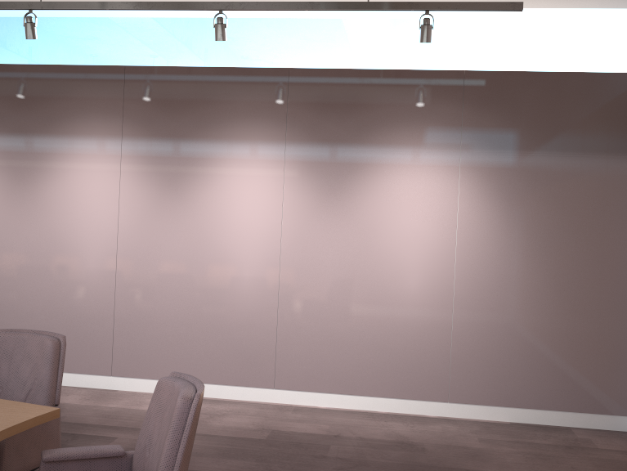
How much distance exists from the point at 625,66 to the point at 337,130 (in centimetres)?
263

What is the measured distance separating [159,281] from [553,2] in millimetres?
4329

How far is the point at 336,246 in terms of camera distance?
650 cm

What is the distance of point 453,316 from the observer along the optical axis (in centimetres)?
637

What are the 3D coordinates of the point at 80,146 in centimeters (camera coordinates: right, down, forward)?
(-220, -84, 682)

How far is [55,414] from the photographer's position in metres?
3.13

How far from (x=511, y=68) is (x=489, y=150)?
0.87 m

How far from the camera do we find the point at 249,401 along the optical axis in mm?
6574

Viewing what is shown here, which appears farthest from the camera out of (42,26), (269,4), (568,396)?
(42,26)

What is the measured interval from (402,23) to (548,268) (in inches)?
102

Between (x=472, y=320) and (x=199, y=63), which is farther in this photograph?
(x=199, y=63)

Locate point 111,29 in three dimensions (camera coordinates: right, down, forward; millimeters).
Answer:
(-1990, -2034, 7125)

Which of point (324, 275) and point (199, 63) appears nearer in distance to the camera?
point (324, 275)

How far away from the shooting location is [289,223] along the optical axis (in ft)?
21.5

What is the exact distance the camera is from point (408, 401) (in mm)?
6425

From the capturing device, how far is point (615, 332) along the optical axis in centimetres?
619

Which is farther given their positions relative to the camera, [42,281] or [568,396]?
[42,281]

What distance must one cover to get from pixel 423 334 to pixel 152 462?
3.88m

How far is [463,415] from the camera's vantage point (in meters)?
6.37

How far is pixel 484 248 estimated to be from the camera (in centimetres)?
633

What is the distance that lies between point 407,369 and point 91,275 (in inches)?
120

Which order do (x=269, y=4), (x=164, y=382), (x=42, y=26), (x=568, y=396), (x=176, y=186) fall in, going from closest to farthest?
(x=164, y=382) < (x=269, y=4) < (x=568, y=396) < (x=176, y=186) < (x=42, y=26)

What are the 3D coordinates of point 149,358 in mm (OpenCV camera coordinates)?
(-1531, 1146, 6730)
